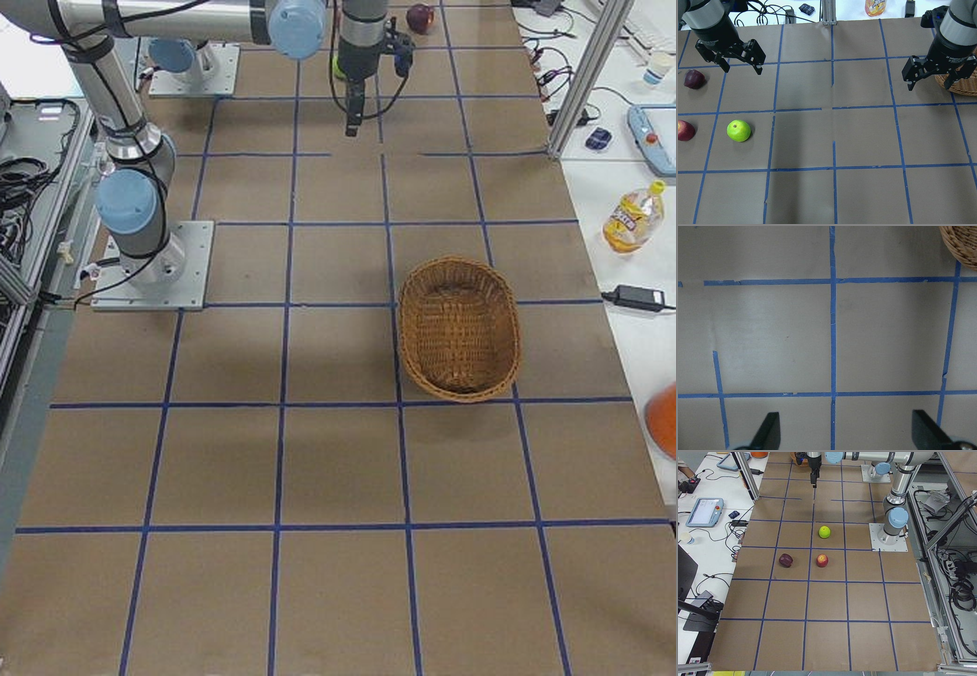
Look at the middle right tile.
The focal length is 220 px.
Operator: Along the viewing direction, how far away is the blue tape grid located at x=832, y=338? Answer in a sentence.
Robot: The blue tape grid located at x=832, y=338 sits about 44.0 cm away.
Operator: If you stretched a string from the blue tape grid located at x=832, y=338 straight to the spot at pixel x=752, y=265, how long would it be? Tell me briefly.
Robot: Somewhere around 20.7 cm.
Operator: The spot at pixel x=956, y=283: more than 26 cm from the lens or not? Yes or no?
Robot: yes
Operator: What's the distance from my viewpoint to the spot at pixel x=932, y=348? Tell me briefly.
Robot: 44.5 cm or so.
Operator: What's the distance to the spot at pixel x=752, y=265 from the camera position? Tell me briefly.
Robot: 40.7 cm or so.
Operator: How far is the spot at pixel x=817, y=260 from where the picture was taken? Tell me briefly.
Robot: 40.4 cm or so.
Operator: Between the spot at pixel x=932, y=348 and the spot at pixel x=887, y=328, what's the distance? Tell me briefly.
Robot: Looks like 10.4 cm.
